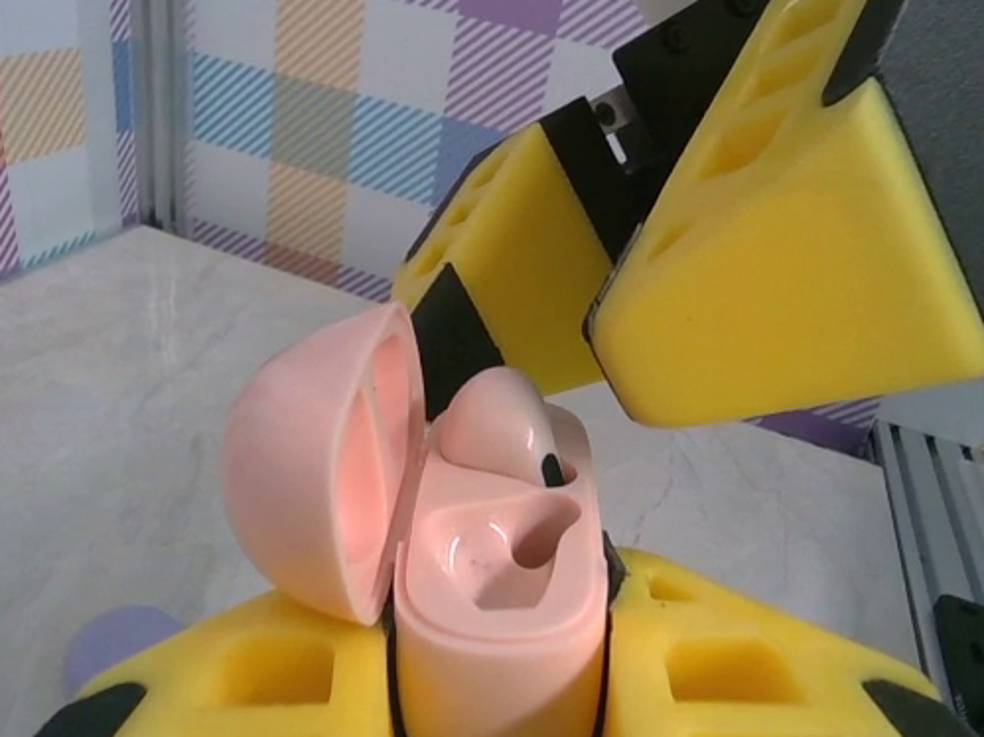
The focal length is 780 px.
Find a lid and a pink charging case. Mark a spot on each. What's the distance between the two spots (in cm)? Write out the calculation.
Lid: pixel (324, 428), depth ≈ 6.7 cm
Pink charging case: pixel (377, 483), depth ≈ 7.9 cm
Difference across the image ≈ 0.8 cm
Depth difference = 7.9 − 6.7 = 1.2 cm
Total distance = √(difference across the image² + depth difference²) = √(0.8² + 1.2²) = 1.4 cm
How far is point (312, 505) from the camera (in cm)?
6.4
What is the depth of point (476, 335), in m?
0.14
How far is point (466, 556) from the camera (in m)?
0.08
